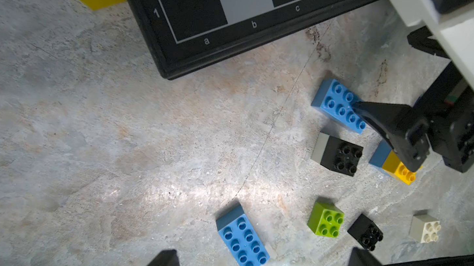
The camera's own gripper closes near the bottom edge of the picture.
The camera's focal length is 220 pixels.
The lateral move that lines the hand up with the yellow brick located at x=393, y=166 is fifteen centimetres to the right.
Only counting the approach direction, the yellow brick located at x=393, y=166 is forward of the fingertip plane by fifteen centimetres.
